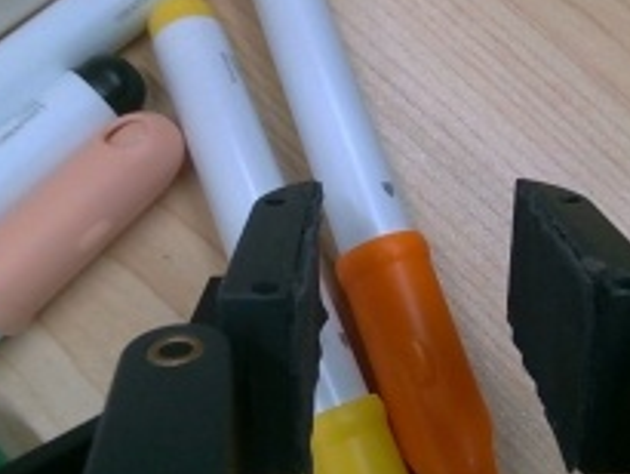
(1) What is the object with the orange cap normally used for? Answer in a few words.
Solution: Drawing or colouring
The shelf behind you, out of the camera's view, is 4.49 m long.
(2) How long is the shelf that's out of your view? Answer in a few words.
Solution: 4.49 m
(3) Camera-to-orange marker at pixel [358, 235] range? I need it in inches. Round it. Leave out the unit.
Solution: 5
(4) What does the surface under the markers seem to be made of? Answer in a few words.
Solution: Light-coloured wood
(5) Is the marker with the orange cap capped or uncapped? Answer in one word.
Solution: Capped
(6) Checking: how far is pixel [576, 63] from my camera right now? I need it in inches. Round it. Leave out the unit.
Solution: 6
(7) I want to know how far the peach-capped marker at pixel [16, 247] is from the camera. I need it in inches. Round it. Leave out the unit.
Solution: 5
